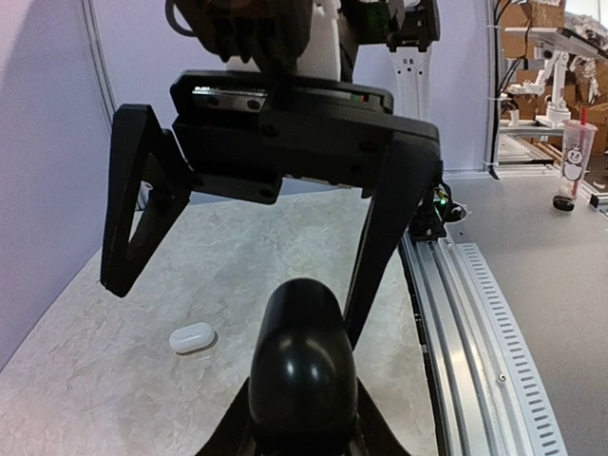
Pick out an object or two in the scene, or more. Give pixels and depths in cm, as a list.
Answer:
- white case [193, 337]: 41.4 cm

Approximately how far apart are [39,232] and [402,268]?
73.6 cm

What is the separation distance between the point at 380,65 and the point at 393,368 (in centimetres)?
64.8

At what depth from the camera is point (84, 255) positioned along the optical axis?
678mm

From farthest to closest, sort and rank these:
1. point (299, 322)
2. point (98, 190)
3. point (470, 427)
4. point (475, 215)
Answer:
point (98, 190) → point (475, 215) → point (470, 427) → point (299, 322)

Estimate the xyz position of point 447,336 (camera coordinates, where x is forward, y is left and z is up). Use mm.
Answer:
(372, -189, -146)

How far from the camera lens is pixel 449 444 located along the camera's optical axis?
0.828 feet

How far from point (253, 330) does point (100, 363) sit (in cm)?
25.2

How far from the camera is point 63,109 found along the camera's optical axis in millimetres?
614

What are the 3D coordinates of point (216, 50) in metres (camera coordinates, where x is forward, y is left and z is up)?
(0.091, 0.027, 0.055)

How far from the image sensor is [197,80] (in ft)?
0.436

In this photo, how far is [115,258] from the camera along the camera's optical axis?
0.113m

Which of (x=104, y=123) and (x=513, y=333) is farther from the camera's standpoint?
(x=104, y=123)

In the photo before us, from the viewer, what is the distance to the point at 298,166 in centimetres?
15.6

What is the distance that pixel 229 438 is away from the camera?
6.5cm

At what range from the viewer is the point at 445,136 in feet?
2.456

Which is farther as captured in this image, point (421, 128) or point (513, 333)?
point (513, 333)

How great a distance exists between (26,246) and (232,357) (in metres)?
0.507
